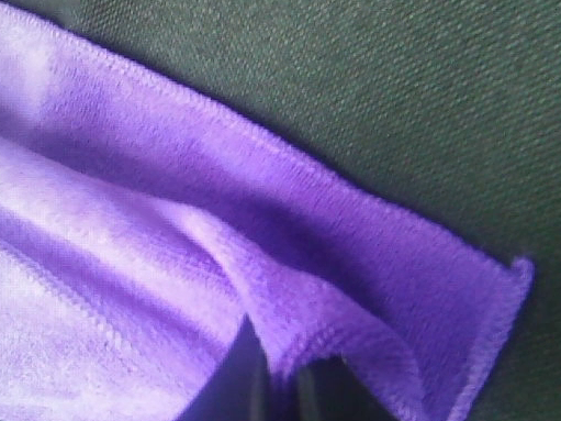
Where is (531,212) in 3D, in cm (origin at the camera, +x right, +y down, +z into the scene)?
(5.9, 0.1, 13.1)

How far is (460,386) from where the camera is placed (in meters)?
0.139

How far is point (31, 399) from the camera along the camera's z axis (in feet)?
0.627

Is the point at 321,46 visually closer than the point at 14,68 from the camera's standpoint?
Yes

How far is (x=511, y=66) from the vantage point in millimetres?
131

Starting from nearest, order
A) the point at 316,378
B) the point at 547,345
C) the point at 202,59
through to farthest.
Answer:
the point at 316,378 → the point at 547,345 → the point at 202,59

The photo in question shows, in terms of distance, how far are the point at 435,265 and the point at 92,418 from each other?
4.81 inches

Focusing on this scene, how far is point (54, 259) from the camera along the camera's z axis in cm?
17.8

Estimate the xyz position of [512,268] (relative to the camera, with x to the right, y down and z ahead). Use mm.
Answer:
(56, 14, 134)

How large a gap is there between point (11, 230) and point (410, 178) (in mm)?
132

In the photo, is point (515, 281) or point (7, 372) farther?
point (7, 372)

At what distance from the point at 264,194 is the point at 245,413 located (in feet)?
0.289

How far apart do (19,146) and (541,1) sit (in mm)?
168

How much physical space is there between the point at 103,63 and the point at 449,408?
0.146m

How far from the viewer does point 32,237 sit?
0.594 ft

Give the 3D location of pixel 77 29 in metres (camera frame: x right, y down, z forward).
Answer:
(-0.068, -0.061, 0.185)

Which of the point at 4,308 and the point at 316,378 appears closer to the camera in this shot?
the point at 316,378

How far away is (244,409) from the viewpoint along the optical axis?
79mm

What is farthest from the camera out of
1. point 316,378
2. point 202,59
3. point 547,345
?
point 202,59

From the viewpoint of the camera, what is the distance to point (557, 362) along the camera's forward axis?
0.130m

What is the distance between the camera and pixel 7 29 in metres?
0.196

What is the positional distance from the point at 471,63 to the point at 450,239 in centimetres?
4.3

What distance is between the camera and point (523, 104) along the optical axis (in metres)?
0.130
